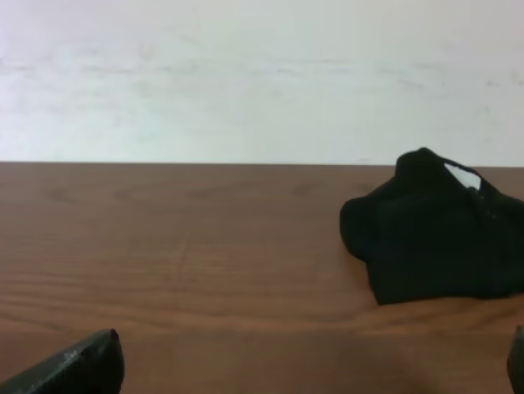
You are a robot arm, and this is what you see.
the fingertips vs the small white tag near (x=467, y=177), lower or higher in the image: lower
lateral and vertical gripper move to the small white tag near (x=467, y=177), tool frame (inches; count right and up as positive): [7.0, -3.0]
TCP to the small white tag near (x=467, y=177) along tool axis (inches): 14.3
